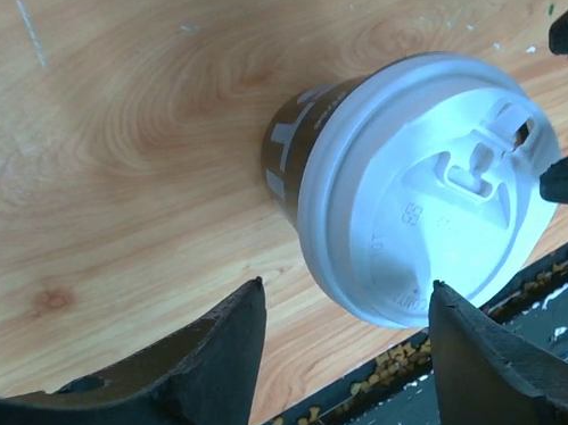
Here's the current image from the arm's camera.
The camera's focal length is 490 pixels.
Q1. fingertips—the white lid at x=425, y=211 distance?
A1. 3.4 cm.

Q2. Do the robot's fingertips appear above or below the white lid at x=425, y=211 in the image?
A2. Below.

